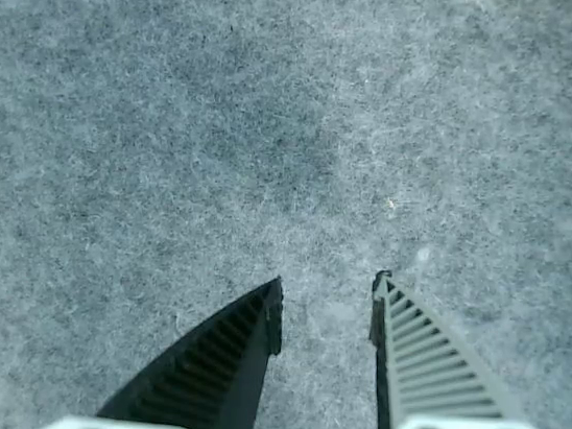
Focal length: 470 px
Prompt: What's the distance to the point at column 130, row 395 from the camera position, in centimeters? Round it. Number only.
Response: 9

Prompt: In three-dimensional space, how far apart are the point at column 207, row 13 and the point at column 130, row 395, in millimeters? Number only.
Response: 136

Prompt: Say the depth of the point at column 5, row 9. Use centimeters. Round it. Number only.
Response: 18

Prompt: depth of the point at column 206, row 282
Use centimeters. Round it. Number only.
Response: 18

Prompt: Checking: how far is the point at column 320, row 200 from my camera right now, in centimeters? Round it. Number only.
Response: 17

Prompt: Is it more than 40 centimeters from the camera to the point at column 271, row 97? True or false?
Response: false

